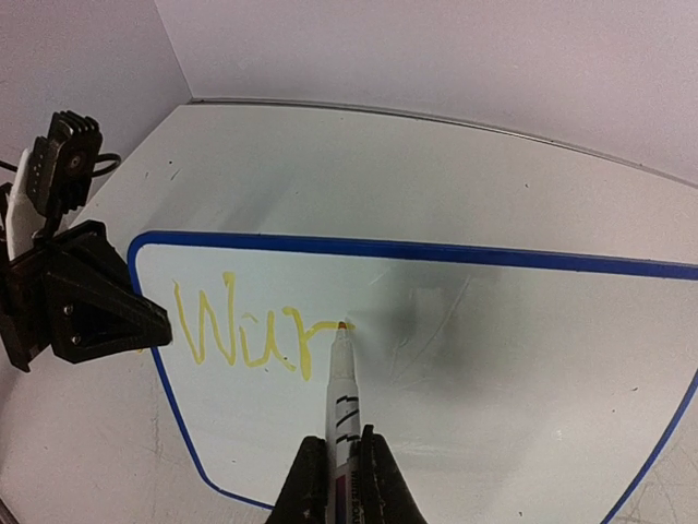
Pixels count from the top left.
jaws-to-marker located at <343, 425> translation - 0.002 meters left, then 0.005 meters up, then 0.005 meters forward
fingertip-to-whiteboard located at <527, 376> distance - 0.096 meters
